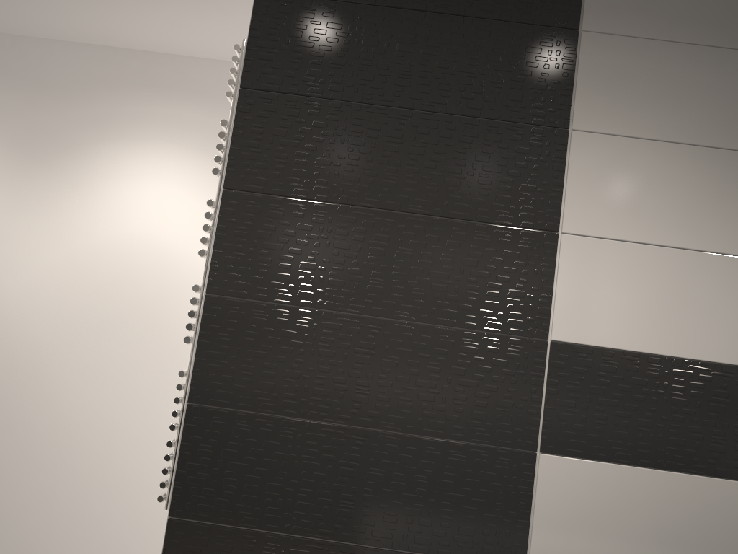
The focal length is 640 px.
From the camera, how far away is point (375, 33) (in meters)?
1.74

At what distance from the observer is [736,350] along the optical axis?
5.31ft

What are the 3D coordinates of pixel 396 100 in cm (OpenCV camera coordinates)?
(7, -42, 171)

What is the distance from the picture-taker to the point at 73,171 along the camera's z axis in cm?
293

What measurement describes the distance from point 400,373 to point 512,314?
1.06 ft

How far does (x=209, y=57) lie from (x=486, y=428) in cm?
219

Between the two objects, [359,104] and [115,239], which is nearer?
[359,104]

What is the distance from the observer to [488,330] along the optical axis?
1633 millimetres

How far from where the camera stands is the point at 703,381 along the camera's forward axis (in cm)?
161

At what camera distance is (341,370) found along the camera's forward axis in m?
1.62

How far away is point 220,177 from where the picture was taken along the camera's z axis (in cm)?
176

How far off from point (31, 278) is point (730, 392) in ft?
9.01

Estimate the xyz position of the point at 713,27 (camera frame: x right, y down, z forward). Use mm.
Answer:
(930, -618, 1725)

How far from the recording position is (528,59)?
172cm

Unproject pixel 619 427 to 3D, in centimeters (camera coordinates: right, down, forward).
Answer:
(63, 43, 160)

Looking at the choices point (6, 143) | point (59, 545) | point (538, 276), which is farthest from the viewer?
point (6, 143)

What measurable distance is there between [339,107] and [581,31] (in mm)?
689

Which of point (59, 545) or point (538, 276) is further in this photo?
point (59, 545)

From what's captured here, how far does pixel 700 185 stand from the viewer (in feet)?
5.49

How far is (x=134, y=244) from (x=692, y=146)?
2.27 meters

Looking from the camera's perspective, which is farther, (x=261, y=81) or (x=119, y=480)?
(x=119, y=480)

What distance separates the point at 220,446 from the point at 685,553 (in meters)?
1.17

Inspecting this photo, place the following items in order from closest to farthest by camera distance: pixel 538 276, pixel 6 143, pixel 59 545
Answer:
pixel 538 276, pixel 59 545, pixel 6 143
